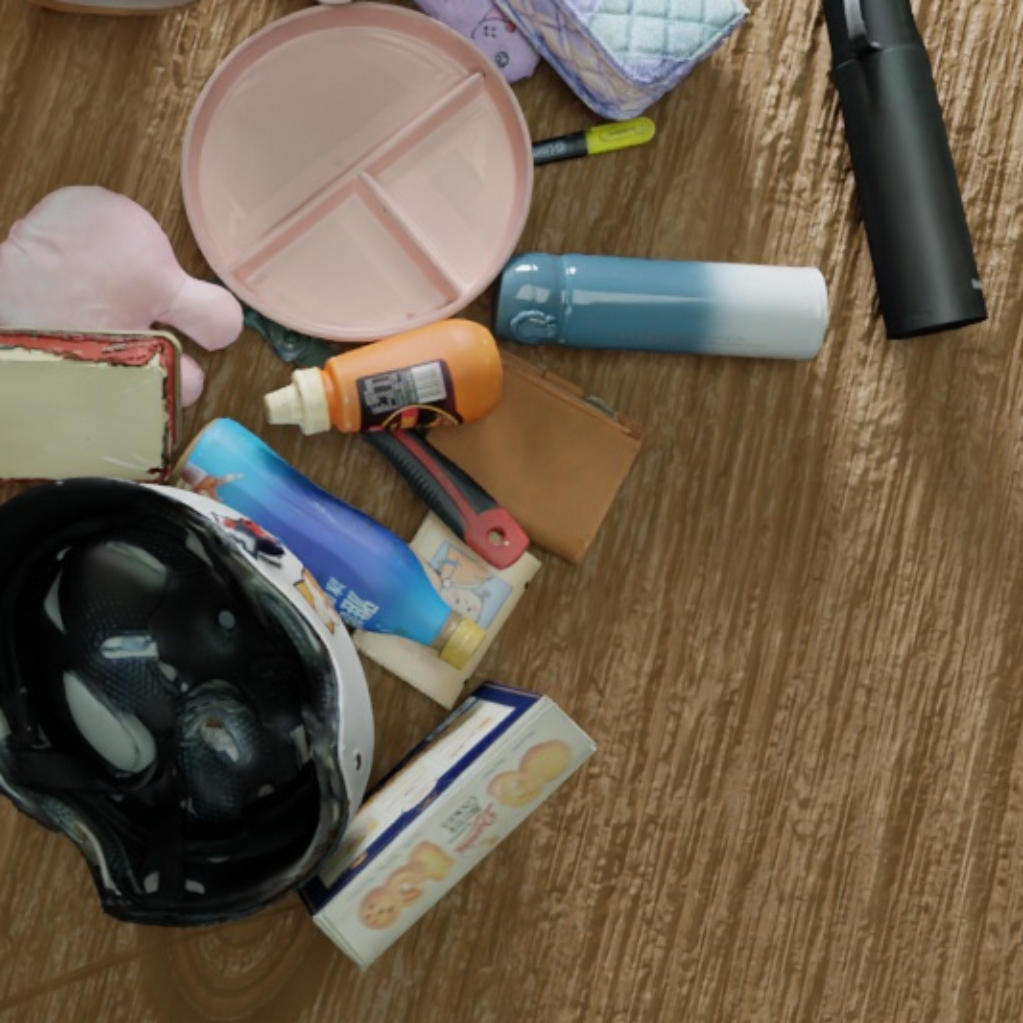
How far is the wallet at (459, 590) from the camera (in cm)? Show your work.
Endpoints: (530, 553), (439, 705)
True size ≈ 11.6 cm
Size in the image = √((530 - 439)² + (705 - 553)²) = 177 px
Focal length ≈ 1760 px
Depth = focal length × true size / size in the image = 1760 × 11.6 / 177 = 115.3 cm
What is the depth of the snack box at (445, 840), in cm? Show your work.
Endpoints: (555, 701), (323, 933)
True size ≈ 19.5 cm
Size in the image = √((555 - 323)² + (933 - 701)²) = 328 px
Depth = focal length × true size / size in the image = 1760 × 19.5 / 328 = 104.6 cm
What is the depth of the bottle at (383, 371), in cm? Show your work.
Endpoints: (264, 401), (504, 375)
True size ≈ 15.2 cm
Size in the image = √((504 - 264)² + (401 - 375)²) = 241 px
Depth = focal length × true size / size in the image = 1760 × 15.2 / 241 = 111.0 cm
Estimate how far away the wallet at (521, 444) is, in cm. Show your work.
Endpoints: (438, 428), (580, 560)
True size ≈ 12.8 cm
Size in the image = √((580 - 438)² + (560 - 428)²) = 194 px
Depth = focal length × true size / size in the image = 1760 × 12.8 / 194 = 116.1 cm
